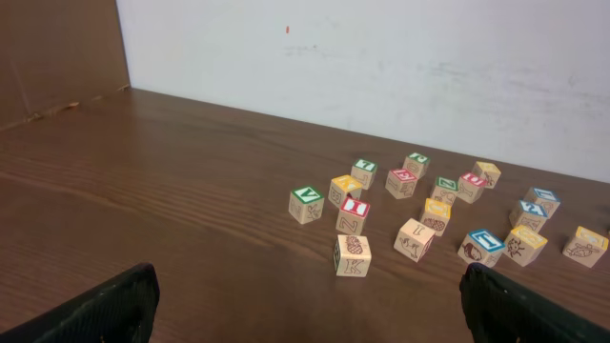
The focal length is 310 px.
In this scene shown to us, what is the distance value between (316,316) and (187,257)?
139mm

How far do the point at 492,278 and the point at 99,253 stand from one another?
13.11 inches

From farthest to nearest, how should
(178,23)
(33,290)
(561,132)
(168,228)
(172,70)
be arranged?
(172,70) > (178,23) > (561,132) > (168,228) > (33,290)

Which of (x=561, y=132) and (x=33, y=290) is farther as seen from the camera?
(x=561, y=132)

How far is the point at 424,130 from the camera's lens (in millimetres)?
592

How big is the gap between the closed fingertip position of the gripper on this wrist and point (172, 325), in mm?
205

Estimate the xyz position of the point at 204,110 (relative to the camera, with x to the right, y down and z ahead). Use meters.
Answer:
(-0.207, -0.123, 0.625)

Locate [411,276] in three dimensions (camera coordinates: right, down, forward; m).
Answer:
(0.107, 0.108, 0.318)

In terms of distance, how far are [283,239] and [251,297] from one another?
8.0 centimetres

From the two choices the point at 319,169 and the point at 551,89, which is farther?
the point at 551,89

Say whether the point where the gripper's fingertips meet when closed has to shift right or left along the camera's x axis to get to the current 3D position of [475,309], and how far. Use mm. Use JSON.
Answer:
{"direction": "right", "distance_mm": 48}

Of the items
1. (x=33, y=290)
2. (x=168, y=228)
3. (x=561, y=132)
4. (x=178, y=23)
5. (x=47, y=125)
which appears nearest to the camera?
(x=33, y=290)

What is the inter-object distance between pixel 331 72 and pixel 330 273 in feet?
1.30

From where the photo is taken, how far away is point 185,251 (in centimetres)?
31.2

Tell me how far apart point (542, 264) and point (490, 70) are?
1.063 ft

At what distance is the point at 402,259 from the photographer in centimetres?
33.7

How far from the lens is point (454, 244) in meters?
0.37

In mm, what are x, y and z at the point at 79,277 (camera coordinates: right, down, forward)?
(-202, 94, 272)

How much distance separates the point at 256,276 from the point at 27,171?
0.34 metres

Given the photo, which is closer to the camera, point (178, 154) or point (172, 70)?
point (178, 154)

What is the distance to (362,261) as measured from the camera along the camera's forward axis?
296 mm

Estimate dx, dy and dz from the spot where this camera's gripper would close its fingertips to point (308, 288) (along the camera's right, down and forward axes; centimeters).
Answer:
(0.2, 7.6, 19.6)

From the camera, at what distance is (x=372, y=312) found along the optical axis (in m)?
0.28

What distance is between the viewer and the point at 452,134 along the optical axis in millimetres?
585

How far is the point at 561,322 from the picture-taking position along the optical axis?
6.1cm

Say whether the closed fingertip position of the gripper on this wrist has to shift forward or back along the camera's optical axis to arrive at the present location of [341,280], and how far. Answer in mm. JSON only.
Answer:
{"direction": "forward", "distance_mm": 208}

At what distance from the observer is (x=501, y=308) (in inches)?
2.88
